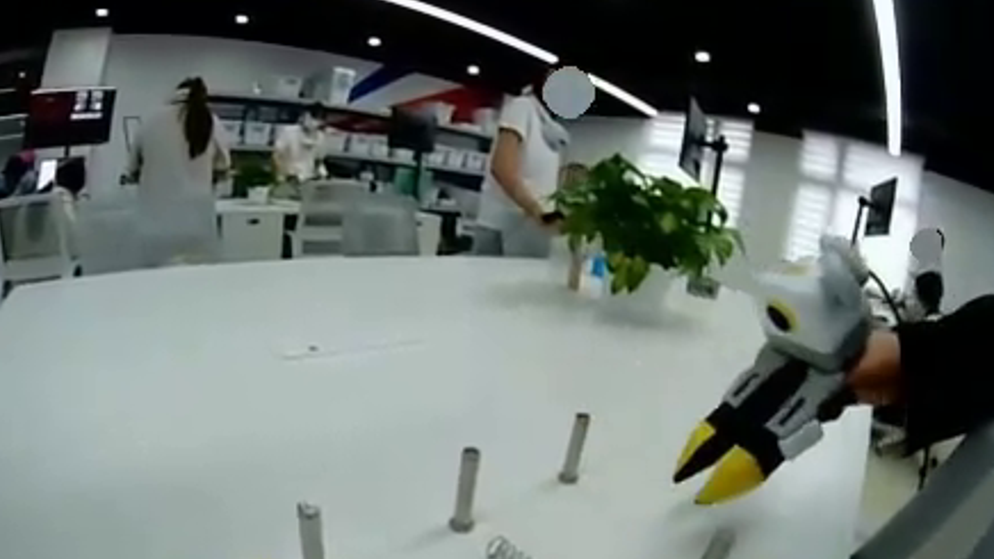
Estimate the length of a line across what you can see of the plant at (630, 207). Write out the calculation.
Physical size ≈ 33.6 cm
Edge pixels: (591, 166), (701, 282)
Size in the image = √((701 - 591)² + (282 - 166)²) = 160 px
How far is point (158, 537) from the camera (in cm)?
21.9
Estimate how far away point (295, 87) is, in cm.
444.6
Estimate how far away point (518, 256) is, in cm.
176.4
